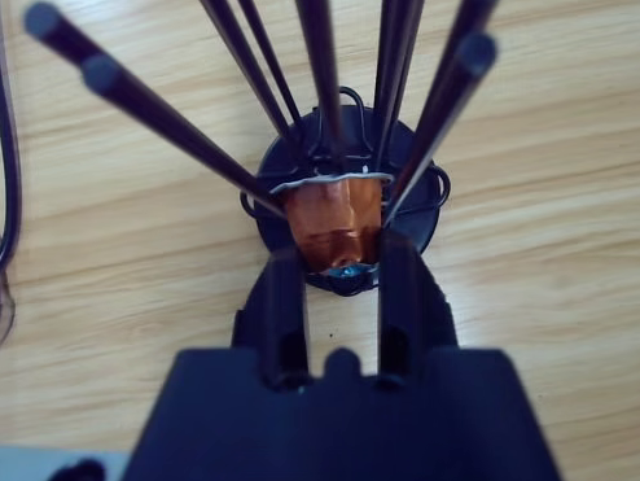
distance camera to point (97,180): 0.25 metres
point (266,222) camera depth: 0.23 metres
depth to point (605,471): 0.21 metres
